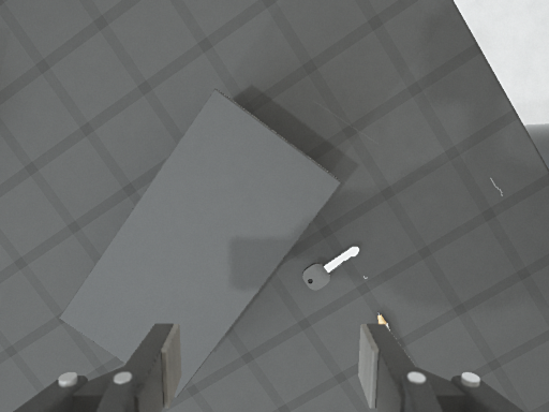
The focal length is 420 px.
Prompt: If I'm looking through this camera, how far away is the box at column 202, row 236?
A) 0.247 meters
B) 0.149 meters
Response: A

Prompt: depth check: the spot at column 192, row 285 beyond the key at column 323, row 270?
A) Yes
B) No
Response: B

Prompt: Distance of the spot at column 535, row 385 from camera < 0.2 meters?
A) Yes
B) No
Response: B

Prompt: Give the depth of the spot at column 509, row 347 relative to the camera.
A) 0.177 meters
B) 1.066 meters
C) 0.586 meters
D) 0.322 meters
Response: D

